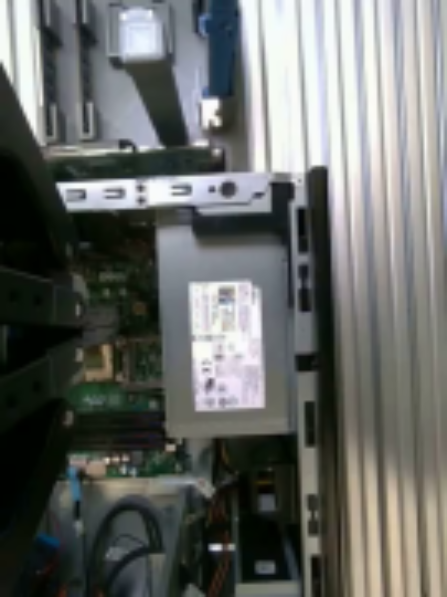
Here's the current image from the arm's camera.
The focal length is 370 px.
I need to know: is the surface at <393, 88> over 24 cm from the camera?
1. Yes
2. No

1

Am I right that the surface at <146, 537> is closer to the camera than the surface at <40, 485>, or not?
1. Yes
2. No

2

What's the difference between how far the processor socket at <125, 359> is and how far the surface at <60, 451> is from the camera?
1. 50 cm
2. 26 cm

2

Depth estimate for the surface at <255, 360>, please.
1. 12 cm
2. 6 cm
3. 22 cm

3

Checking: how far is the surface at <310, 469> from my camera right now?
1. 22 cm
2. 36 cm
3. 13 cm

1

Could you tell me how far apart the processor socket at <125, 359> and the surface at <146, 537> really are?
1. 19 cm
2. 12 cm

1

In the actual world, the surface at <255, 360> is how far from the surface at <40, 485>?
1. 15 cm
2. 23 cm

1

